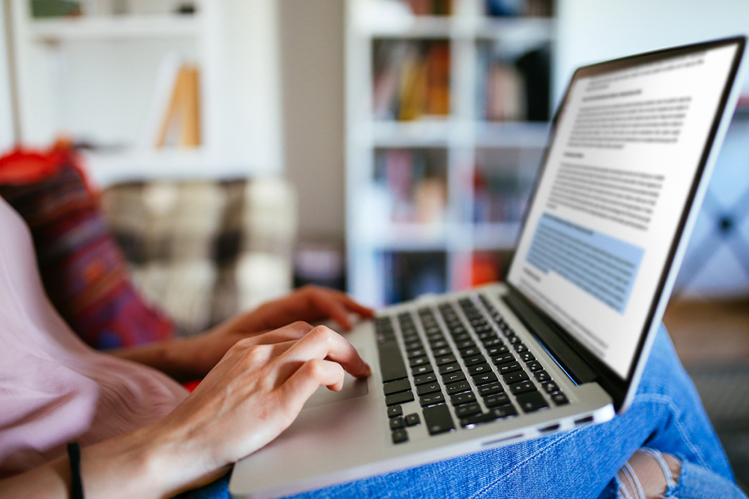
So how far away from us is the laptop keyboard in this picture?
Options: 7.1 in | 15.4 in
15.4 in
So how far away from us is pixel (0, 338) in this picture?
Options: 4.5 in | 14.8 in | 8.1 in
14.8 in
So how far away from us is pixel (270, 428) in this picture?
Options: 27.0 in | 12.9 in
12.9 in
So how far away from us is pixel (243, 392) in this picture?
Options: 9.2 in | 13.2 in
13.2 in
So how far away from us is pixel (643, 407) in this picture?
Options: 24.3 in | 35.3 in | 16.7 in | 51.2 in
16.7 in
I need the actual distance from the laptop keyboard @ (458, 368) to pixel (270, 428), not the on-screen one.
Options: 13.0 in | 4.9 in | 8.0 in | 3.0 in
4.9 in
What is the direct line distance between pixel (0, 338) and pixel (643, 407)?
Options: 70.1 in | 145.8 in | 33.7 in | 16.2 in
16.2 in
